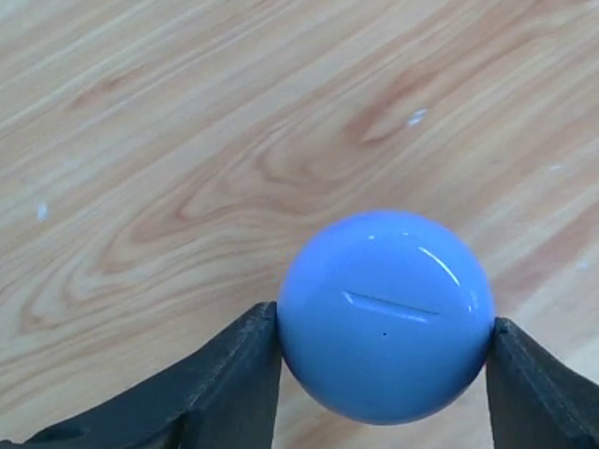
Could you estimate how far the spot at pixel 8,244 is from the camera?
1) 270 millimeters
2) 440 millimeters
1)
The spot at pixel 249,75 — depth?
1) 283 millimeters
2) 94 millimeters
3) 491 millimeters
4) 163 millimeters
1)
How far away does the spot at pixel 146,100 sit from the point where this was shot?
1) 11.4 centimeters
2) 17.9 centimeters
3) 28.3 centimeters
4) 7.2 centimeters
3)
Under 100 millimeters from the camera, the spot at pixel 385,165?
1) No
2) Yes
1)
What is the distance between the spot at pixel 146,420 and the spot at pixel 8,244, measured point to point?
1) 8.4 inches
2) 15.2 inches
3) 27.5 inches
1)
